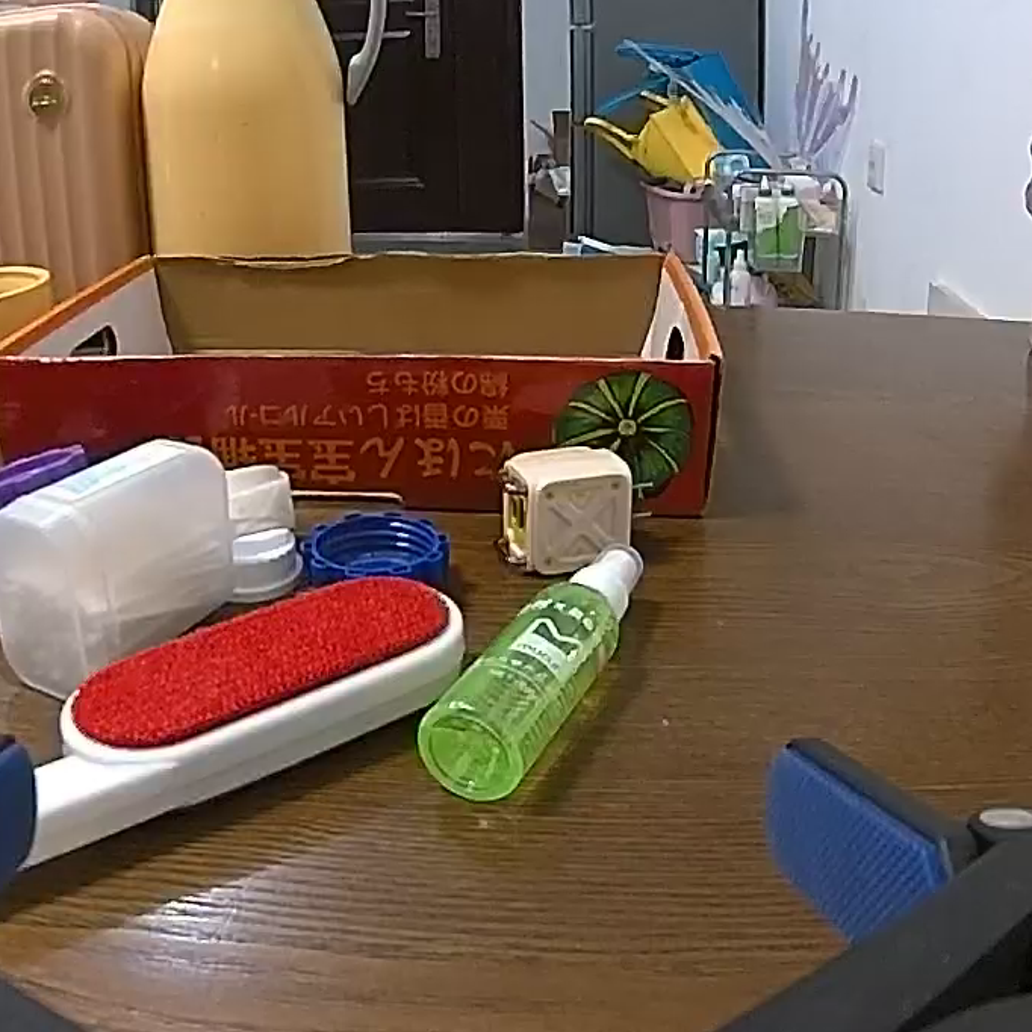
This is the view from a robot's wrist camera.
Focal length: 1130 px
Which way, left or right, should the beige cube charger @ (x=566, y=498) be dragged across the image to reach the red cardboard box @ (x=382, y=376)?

left

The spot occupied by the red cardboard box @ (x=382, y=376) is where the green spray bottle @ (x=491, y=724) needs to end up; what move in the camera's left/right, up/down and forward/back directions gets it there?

3.3 cm to the left; 10.9 cm up; 16.6 cm forward

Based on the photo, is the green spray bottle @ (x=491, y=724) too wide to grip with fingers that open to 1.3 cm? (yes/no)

yes

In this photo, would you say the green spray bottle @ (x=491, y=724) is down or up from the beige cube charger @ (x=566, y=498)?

down

